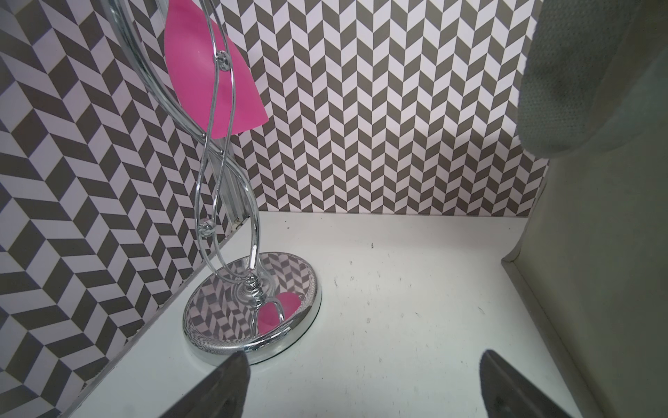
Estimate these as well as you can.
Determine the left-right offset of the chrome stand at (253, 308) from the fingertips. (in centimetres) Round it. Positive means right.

-11

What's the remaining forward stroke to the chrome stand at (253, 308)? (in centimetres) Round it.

14

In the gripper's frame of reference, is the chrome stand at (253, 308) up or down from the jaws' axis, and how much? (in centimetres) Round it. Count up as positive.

-13

